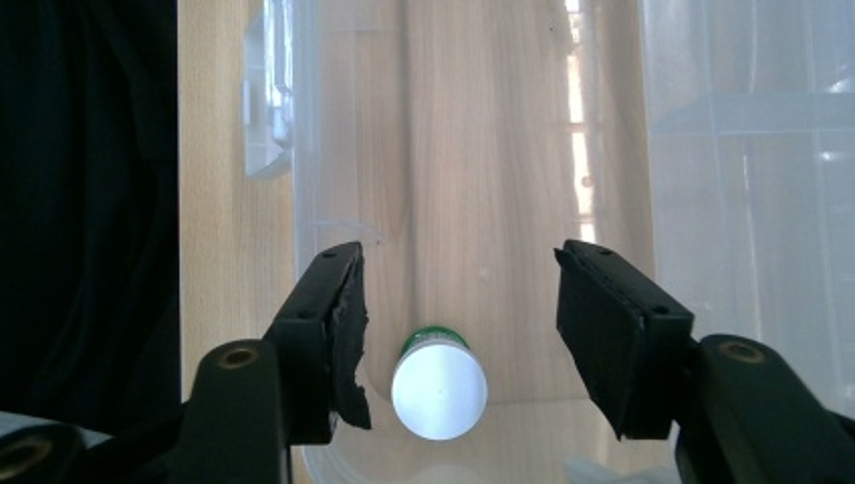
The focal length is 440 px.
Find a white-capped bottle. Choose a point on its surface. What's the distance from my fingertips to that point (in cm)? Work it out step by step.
Where the fingertips would meet: at (461, 267), depth ~ 11.2 cm
White-capped bottle: at (438, 388), depth ~ 18.3 cm
Forward = object depth - fingertip depth = 18.3 - 11.2 = 7.1 cm
Right of the fingertips ~ -0.4 cm
Down from the fingertips ~ 5.4 cm
Total distance = sqrt(forward**2 + right**2 + down**2) = sqrt(7.1**2 + (-0.4)**2 + 5.4**2) = 8.9 cm
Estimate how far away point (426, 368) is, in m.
0.183
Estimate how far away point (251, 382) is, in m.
0.060
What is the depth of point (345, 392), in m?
0.078
